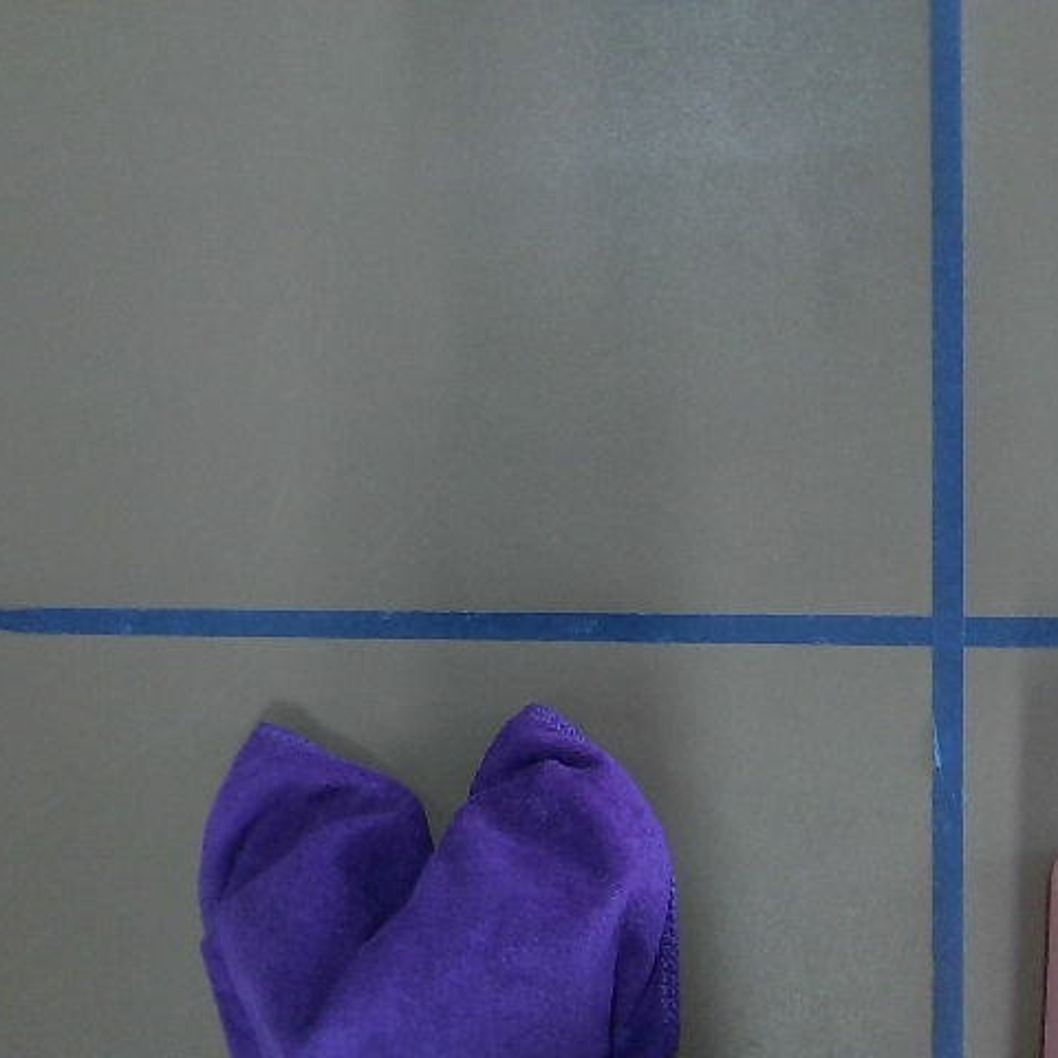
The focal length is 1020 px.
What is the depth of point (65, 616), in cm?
38.0
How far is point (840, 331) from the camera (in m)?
0.345
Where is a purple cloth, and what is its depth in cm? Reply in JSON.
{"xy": [519, 937], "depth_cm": 29.8}
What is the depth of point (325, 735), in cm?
36.8
